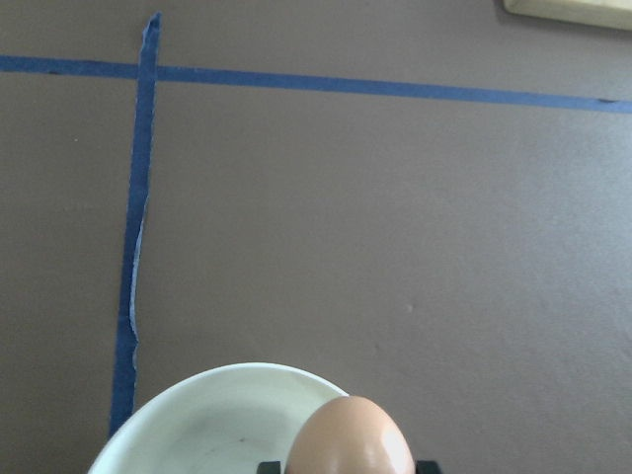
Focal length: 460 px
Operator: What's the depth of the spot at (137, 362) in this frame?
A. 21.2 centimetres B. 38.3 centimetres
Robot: A.
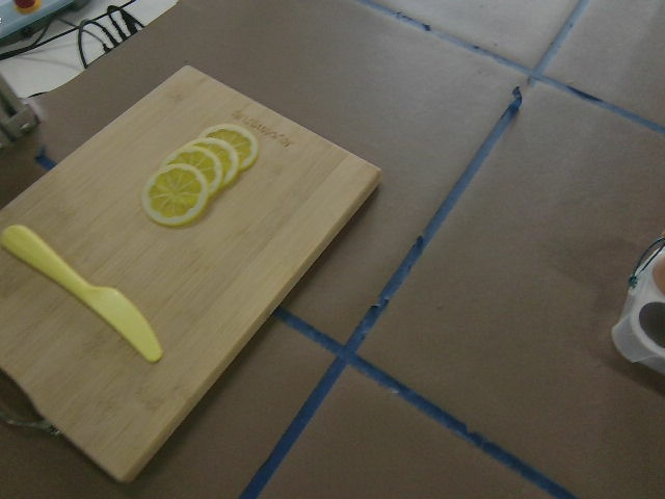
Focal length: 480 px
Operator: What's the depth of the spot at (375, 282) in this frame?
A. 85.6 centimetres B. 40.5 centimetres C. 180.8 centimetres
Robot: B.
